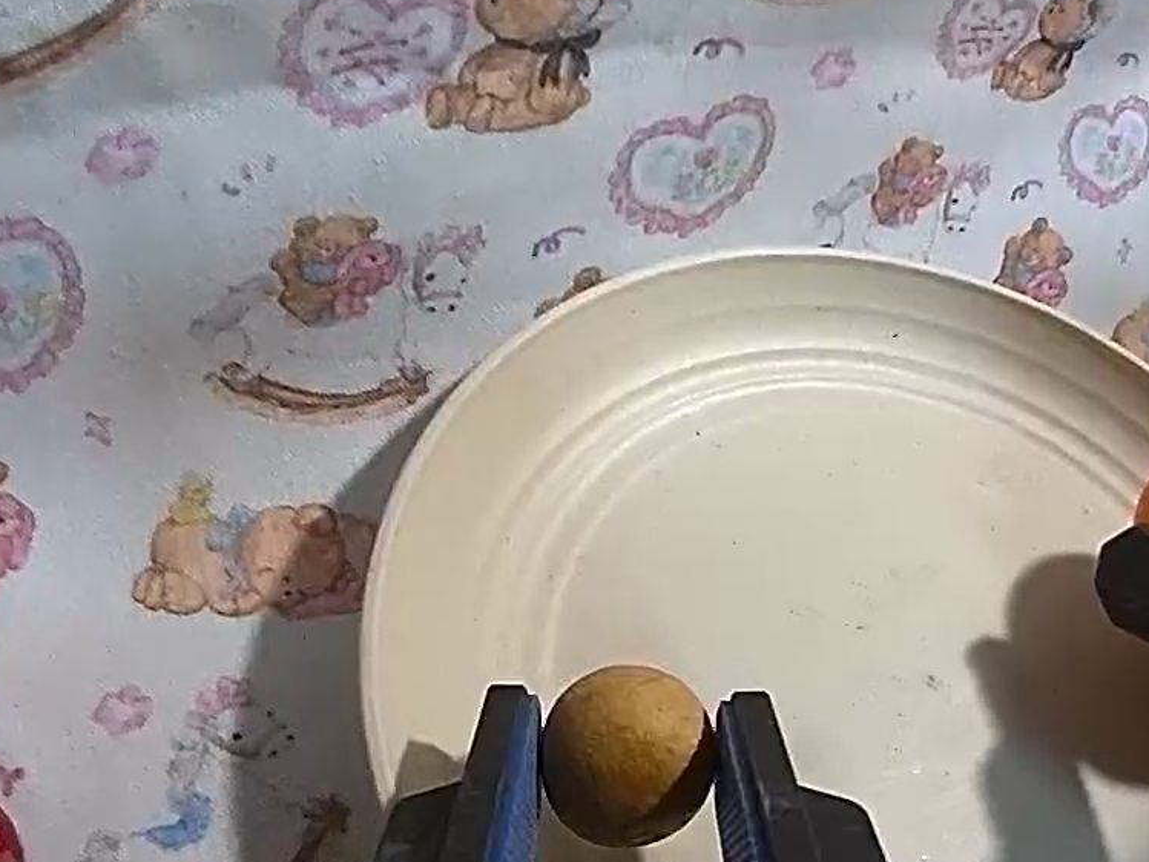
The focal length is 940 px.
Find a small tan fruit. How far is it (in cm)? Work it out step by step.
Position in the image: (625, 733)
Edges: (628, 666), (628, 845)
Apparent span = 845 - 666 = 179 px
Actual span: about 2.3 cm
Depth = focal length * actual span / apparent span = 940 * 2.3 / 179 = 12.1 cm
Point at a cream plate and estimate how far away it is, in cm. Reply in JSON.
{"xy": [838, 483], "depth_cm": 18.7}
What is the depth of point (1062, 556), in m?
0.19
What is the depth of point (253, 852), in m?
0.13
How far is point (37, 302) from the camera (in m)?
0.13
